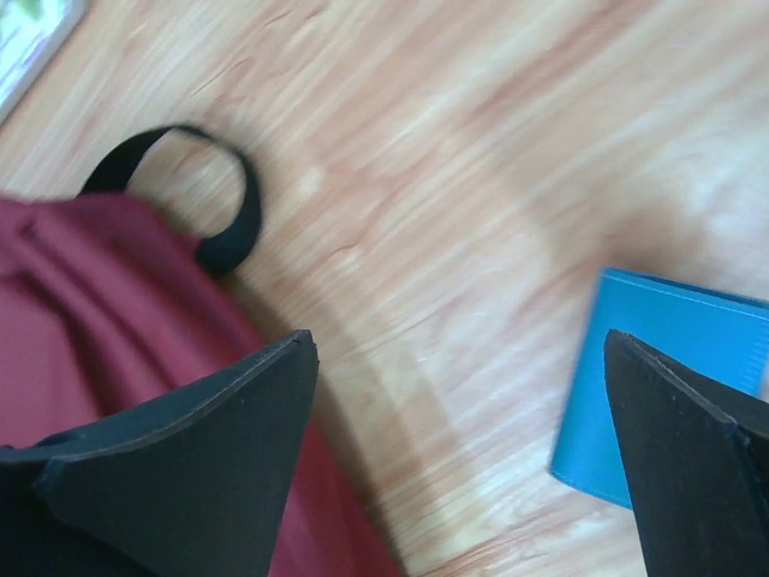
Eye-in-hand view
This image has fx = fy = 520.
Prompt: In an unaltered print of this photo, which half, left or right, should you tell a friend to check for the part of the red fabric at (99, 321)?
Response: left

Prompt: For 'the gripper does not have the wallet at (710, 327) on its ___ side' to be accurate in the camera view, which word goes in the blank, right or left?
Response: left

